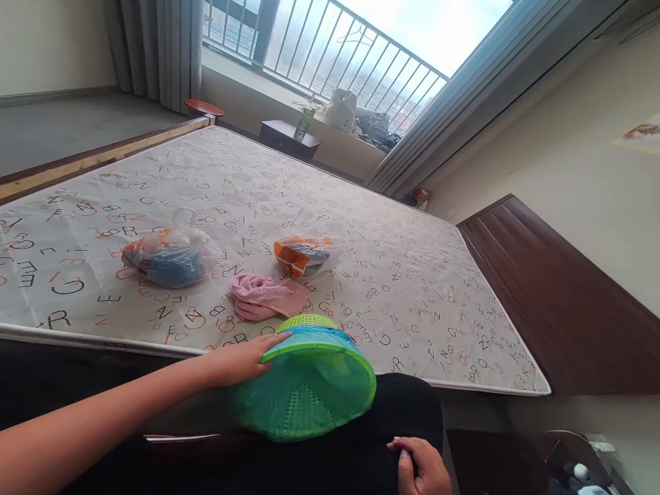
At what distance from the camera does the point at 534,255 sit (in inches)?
50.19

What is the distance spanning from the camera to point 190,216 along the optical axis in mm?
655

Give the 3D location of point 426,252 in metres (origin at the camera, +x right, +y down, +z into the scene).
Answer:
(0.612, 0.040, 1.390)

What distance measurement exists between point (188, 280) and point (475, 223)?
1993 mm

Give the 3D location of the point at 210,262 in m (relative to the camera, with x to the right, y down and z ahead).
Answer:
(-0.328, 0.054, 0.647)

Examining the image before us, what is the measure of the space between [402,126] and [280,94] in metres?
1.26

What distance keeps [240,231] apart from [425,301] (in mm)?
915

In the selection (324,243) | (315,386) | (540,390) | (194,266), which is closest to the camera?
(315,386)

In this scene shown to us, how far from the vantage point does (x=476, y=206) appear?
203.3cm

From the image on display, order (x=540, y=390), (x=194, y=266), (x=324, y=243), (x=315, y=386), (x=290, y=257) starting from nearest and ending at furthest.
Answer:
(x=315, y=386)
(x=194, y=266)
(x=290, y=257)
(x=324, y=243)
(x=540, y=390)

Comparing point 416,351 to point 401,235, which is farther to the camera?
point 401,235

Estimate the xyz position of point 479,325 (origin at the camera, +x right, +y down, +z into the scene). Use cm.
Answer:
(74.6, 51.6, 108.3)

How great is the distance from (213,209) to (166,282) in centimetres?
44.4

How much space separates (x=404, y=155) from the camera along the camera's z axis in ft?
6.90

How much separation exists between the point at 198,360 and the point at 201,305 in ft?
1.05

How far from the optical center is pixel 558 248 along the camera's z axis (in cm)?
118.6

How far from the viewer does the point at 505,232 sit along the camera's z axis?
4.938 feet

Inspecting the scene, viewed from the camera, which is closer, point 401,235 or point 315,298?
point 315,298

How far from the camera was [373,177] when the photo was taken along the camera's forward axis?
227.8 cm

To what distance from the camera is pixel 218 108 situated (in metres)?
1.72

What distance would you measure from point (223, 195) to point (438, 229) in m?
1.51

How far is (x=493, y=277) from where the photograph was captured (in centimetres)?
142.8

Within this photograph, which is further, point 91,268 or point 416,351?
point 416,351
